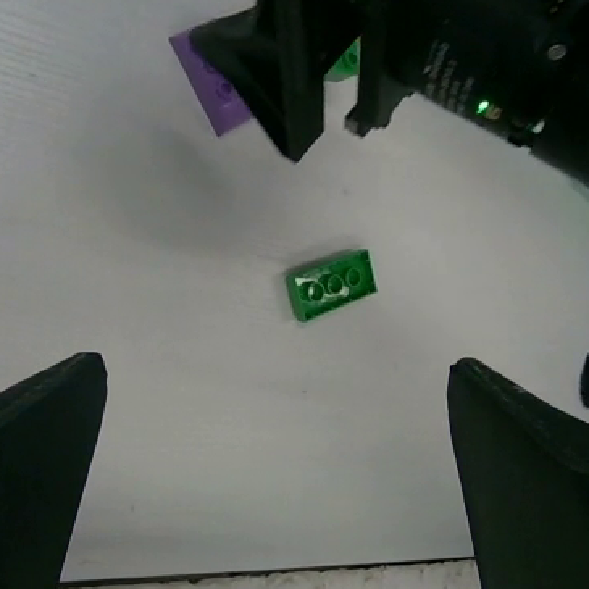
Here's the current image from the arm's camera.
To approach the green brick at column 325, row 286 from the side facing the purple brick at column 228, row 110, do I come in from the right or left, in the camera view?
Answer:
left
For an arm entering from the left edge of the camera's view, which of the green brick at column 325, row 286 or the purple brick at column 228, row 110 is first in line?
Answer:
the purple brick
Treating the picture as a map oriented with north at the top, which is further south: the purple brick at column 228, row 110 or the green brick at column 325, row 286?
Answer:
the green brick
